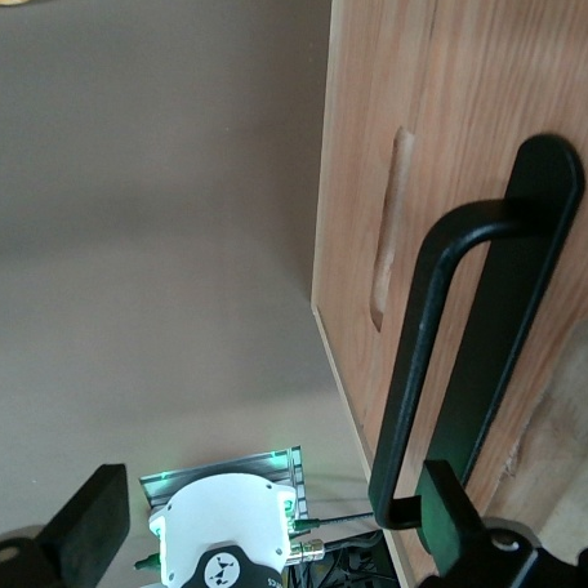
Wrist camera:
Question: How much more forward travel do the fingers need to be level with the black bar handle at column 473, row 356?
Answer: About 2.9 cm

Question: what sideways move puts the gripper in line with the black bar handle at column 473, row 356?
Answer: Right: 7.4 cm

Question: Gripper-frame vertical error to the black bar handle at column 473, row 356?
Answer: Up: 2.1 cm

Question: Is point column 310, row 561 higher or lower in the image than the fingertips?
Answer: Lower

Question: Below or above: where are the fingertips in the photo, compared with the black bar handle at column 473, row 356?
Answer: Below

